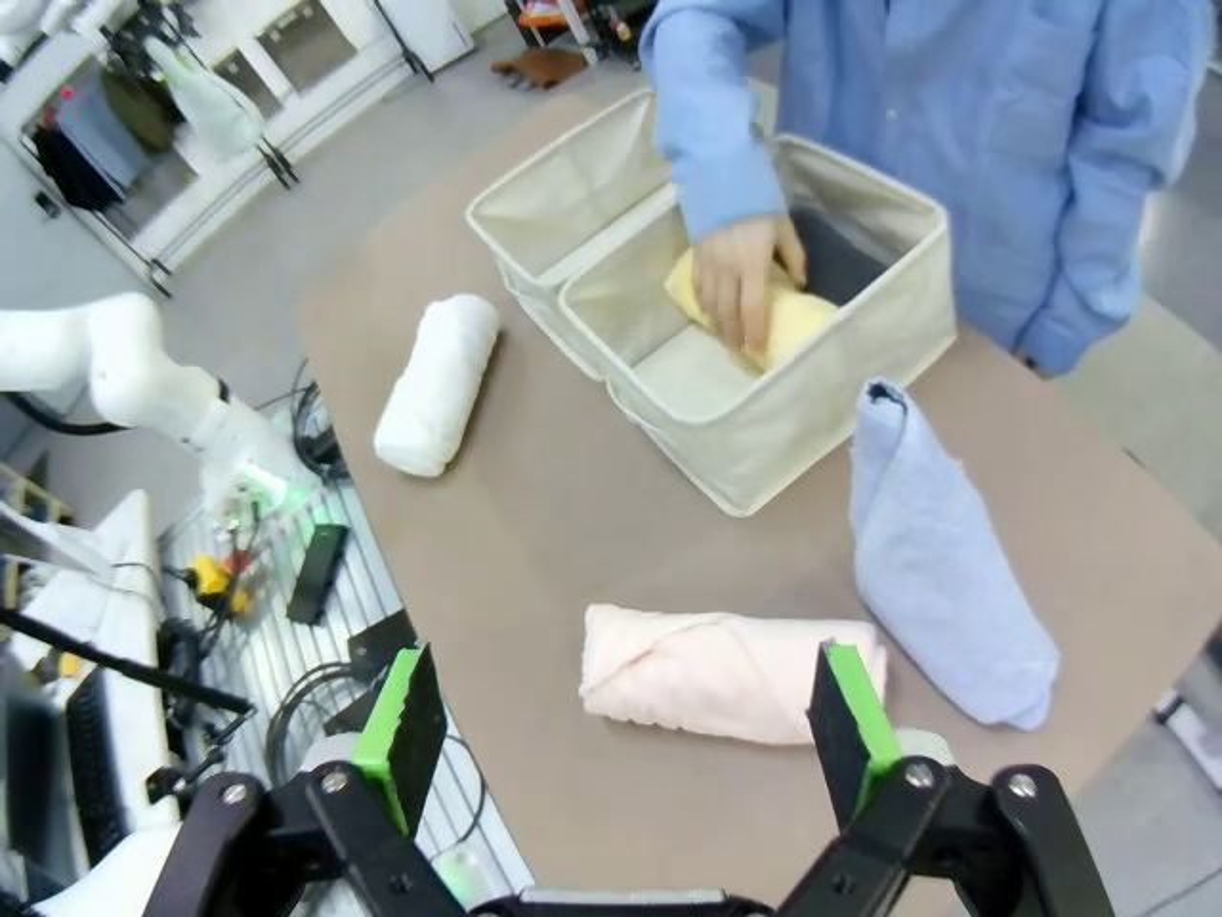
Prompt: Which image direction, right or left, takes a centred tool away from the white roll at pixel (417,438)?
Response: Right

Prompt: A list of the two items meant to run from right to left was accidentally written left to right. Which item heads that mistaken list, the pink terry roll at pixel (732,677) or the white roll at pixel (417,438)?
Response: The white roll

Prompt: Advising a photographer using on-camera flash on two matching objects: which risks being underexposed, the pink terry roll at pixel (732,677) or the white roll at pixel (417,438)?
Response: The white roll

Prompt: Sorting by position in the frame with the highest in the image listed first, which of the white roll at pixel (417,438) or the pink terry roll at pixel (732,677) comes first?
Response: The white roll

